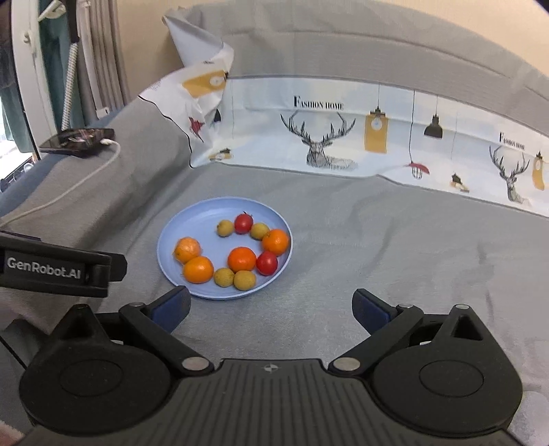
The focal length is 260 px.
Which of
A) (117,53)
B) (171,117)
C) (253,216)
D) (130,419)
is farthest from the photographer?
(117,53)

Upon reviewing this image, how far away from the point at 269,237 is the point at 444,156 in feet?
1.847

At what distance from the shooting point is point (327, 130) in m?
0.620

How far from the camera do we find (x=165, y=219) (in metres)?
0.411

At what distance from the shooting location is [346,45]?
0.492m

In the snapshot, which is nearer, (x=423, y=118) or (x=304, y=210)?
(x=304, y=210)

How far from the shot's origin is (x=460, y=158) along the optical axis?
556 millimetres

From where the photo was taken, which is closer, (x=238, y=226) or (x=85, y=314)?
(x=85, y=314)

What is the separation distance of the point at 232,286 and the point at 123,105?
959 millimetres

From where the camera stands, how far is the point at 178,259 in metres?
0.337

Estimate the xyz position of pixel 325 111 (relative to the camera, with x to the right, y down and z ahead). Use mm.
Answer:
(134, -300, 595)

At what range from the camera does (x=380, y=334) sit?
70 millimetres

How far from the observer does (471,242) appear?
384 mm

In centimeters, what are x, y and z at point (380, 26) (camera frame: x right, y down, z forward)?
(26.8, -50.4, 44.3)

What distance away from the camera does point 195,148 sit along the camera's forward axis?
0.573m

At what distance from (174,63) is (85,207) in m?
0.752

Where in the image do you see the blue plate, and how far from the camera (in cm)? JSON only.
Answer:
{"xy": [192, 223], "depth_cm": 40.5}

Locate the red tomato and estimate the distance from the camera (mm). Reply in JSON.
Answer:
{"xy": [244, 223], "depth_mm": 390}

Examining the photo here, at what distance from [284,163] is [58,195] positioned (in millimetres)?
462
